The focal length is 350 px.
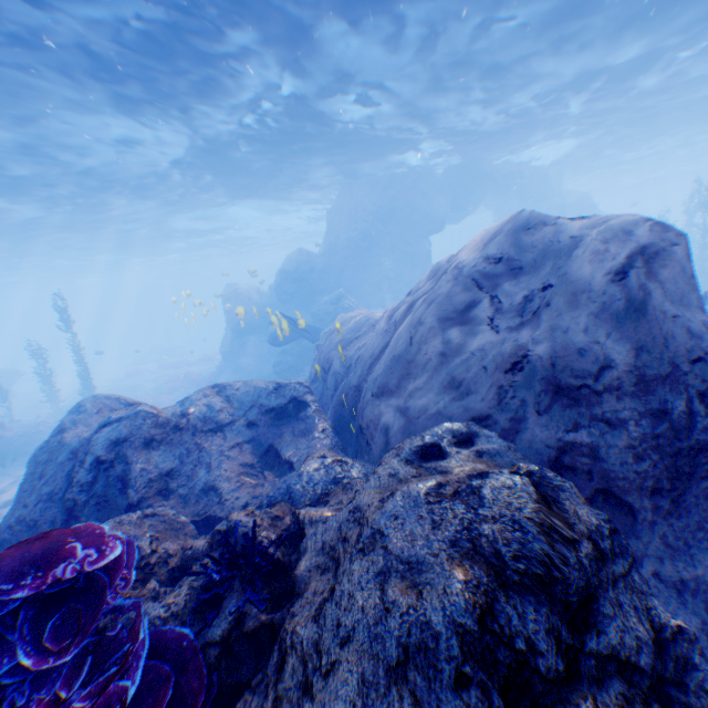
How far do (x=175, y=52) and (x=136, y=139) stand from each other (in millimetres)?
6208

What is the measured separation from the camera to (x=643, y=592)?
174 cm

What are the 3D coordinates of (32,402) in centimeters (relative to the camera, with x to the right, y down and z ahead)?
(-2696, 404, 2970)

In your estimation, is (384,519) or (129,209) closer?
(384,519)

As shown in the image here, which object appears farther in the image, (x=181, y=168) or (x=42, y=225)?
(x=42, y=225)

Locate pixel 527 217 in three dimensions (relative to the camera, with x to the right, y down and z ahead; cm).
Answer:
(241, -191, 494)

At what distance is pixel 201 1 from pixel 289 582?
12848mm

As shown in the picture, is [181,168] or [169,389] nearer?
[181,168]

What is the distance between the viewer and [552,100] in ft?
59.7

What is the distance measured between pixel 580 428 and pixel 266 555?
2791 mm

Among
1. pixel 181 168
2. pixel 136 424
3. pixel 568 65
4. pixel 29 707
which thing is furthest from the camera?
pixel 181 168

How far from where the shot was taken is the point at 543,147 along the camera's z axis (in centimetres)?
2606

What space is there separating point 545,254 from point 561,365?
1.83 meters

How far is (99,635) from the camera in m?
2.27

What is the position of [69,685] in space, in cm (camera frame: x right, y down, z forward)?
(-158, 184, 197)

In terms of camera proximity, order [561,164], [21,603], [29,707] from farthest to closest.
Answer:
[561,164]
[21,603]
[29,707]

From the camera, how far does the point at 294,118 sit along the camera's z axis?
1573 cm

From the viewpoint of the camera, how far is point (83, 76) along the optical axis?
10953 mm

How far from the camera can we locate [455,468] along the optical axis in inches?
105

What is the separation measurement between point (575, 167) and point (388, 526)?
42797mm

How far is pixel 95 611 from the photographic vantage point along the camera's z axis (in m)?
2.05

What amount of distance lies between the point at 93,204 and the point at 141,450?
24.1 m

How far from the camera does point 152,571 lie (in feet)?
9.70
